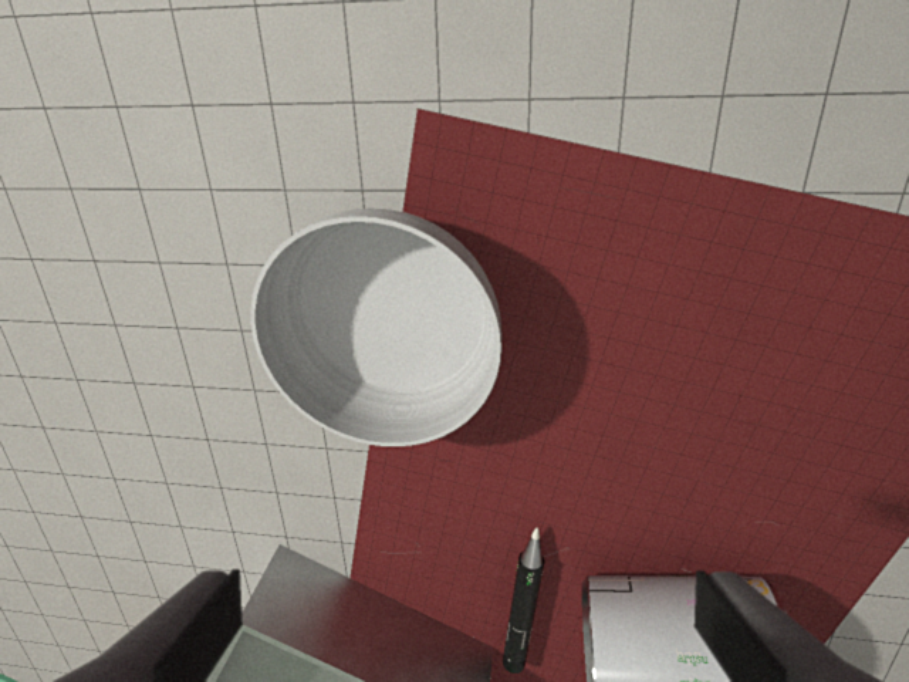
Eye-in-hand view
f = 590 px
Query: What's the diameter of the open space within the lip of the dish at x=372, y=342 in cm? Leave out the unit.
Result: 11.8
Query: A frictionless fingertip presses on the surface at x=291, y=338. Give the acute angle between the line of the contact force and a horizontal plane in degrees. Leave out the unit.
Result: 21
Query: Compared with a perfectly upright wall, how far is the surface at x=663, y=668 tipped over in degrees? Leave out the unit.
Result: 56
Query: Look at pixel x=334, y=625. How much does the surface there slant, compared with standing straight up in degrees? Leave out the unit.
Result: 0
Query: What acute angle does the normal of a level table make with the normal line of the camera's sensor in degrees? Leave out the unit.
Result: 29
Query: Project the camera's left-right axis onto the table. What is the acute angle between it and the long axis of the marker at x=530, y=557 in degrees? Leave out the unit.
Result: 86
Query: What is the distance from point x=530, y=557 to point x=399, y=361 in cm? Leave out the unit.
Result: 15.3
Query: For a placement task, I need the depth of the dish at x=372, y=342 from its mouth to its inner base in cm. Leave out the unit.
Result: 3.7
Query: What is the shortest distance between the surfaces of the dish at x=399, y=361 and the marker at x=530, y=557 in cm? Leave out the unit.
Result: 10.6
